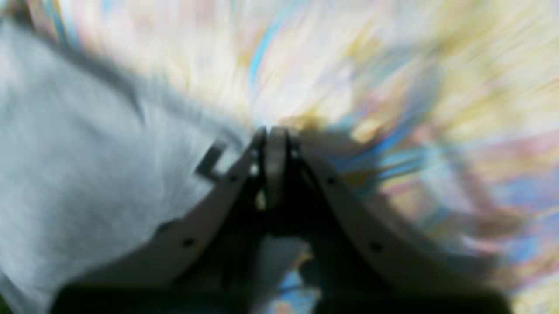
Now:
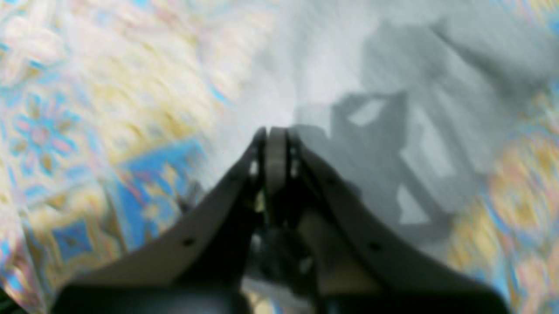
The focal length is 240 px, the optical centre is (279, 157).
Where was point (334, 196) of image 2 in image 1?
on the gripper
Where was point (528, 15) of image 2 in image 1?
out of view
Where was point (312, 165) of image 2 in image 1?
on the gripper
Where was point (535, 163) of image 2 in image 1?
out of view
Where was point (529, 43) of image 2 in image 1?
out of view
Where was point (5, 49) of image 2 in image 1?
out of view
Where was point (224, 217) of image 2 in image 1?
on the gripper
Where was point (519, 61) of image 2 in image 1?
out of view
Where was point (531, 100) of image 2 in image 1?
out of view
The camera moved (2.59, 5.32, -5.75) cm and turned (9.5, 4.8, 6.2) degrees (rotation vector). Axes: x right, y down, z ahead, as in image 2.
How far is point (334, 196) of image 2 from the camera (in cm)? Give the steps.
Same point in image 1: it moves with the camera, so can't triangulate
Depth by eye ≈ 7.6 cm
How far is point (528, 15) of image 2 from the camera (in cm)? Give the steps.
Same point in image 1: out of view, so can't triangulate
Depth by eye ≈ 18.2 cm
